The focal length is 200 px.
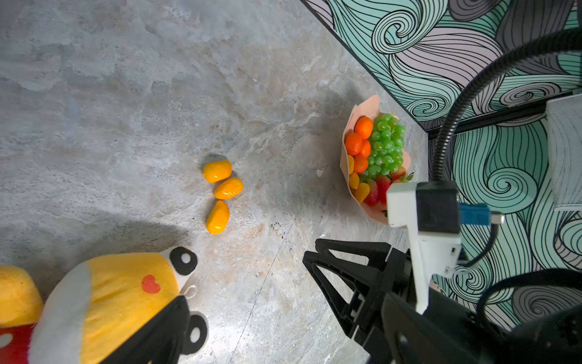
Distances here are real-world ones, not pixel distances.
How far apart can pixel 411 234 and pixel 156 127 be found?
0.913 feet

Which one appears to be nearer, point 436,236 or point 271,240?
point 436,236

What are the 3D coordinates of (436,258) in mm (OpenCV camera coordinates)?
(119, 53, 162)

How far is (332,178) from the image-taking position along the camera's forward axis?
0.420m

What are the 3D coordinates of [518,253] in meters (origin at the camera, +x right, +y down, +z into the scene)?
(0.676, 0.179, 0.593)

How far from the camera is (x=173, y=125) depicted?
0.816ft

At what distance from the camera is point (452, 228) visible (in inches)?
5.59

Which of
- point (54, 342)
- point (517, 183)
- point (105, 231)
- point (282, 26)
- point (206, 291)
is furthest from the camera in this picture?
point (517, 183)

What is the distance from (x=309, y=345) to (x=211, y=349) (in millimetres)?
172

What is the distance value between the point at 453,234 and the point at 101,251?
30.5 centimetres

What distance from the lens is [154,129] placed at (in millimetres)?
237

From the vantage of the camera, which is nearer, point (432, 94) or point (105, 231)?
point (105, 231)

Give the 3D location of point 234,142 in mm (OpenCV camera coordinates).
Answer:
(-76, -59, 295)

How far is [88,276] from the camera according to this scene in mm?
154

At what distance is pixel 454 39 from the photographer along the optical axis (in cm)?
49.3

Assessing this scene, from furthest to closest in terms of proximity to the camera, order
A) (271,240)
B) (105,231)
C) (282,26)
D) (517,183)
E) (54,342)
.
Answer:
1. (517,183)
2. (282,26)
3. (271,240)
4. (105,231)
5. (54,342)

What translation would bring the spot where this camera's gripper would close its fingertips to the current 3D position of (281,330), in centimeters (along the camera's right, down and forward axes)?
(-0.8, 15.5, 22.0)

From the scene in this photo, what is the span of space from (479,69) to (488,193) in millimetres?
362

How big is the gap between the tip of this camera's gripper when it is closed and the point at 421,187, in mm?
128

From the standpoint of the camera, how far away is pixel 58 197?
0.185 meters

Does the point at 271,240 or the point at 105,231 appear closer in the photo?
the point at 105,231

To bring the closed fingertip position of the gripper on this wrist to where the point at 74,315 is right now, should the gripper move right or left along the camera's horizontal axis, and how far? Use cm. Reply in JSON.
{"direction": "left", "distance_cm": 14.2}

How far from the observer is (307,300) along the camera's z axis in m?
0.351

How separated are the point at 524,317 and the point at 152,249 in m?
0.911

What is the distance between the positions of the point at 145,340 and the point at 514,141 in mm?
977

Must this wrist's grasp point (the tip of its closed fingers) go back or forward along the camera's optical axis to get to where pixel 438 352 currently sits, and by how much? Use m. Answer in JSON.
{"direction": "back", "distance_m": 0.032}

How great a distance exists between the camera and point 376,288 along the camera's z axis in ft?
0.532
